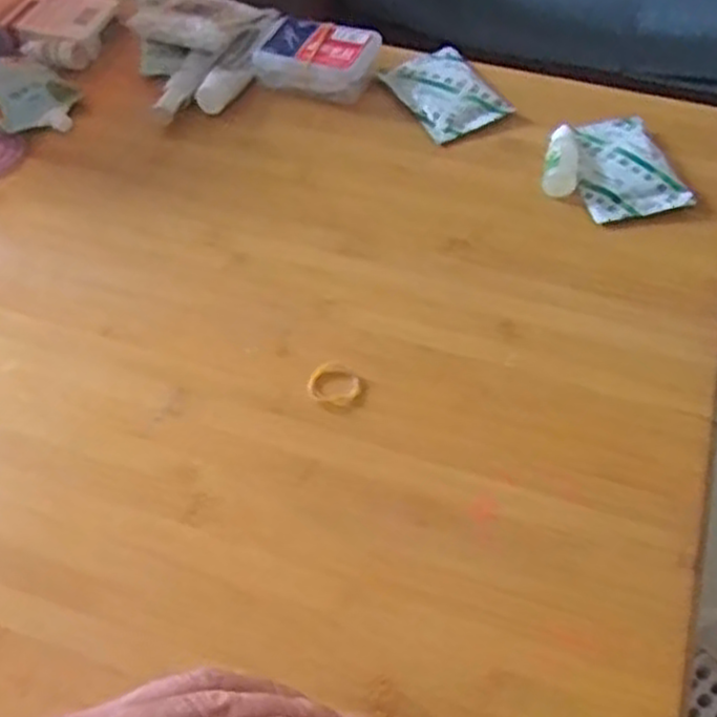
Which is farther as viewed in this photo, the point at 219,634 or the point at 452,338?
the point at 452,338

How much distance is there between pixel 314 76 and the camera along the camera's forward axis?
60.7cm

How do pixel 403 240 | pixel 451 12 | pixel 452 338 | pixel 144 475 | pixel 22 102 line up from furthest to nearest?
pixel 451 12
pixel 22 102
pixel 403 240
pixel 452 338
pixel 144 475

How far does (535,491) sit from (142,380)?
229 millimetres

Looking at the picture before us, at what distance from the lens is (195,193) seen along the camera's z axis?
0.56 meters

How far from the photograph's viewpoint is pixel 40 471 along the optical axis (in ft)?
1.40

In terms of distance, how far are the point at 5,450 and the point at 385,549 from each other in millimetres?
216

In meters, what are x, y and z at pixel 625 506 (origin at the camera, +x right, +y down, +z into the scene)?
(0.137, 0.076, 0.405)

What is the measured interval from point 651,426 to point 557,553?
96 mm

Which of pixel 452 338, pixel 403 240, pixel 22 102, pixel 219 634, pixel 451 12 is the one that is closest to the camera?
pixel 219 634

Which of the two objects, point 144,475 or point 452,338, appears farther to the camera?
point 452,338

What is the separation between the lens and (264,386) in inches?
17.90

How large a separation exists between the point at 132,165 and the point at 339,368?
244 mm

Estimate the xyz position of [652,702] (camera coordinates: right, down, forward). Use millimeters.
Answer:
(129, 151, 344)

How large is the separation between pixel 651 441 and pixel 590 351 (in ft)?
0.21

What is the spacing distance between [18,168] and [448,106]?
318 millimetres

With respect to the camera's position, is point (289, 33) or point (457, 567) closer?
point (457, 567)

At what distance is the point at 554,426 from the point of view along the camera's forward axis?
17.10 inches

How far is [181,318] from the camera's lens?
1.598 ft

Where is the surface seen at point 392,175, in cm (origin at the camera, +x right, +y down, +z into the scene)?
(2.4, -13.0, 57.1)

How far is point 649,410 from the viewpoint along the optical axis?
1.439ft

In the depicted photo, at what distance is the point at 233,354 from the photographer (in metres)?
0.47

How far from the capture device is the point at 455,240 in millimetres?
527
